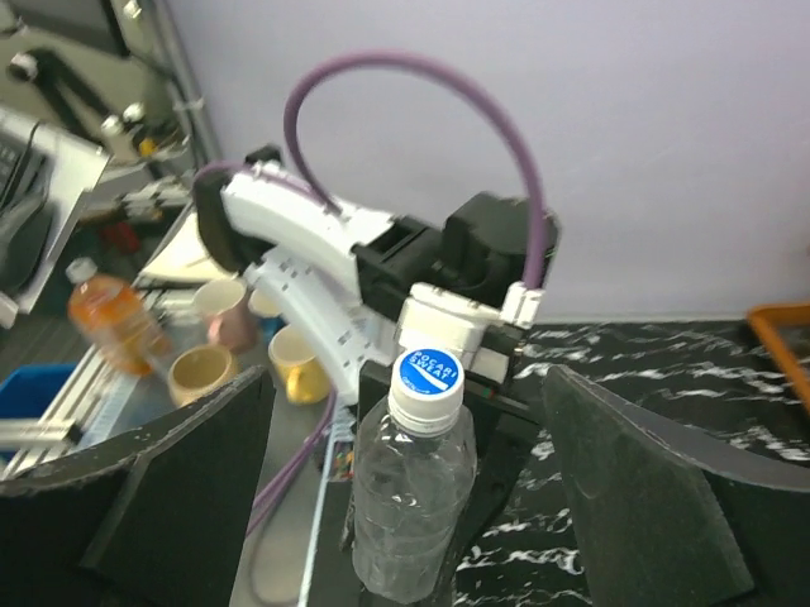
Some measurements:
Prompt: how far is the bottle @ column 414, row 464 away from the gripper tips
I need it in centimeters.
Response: Estimated at 7.8 centimeters.

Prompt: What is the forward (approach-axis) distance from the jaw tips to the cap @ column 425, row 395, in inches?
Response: Roughly 0.6 inches ahead of the tips.

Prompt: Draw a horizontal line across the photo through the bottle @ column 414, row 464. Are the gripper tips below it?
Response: No.

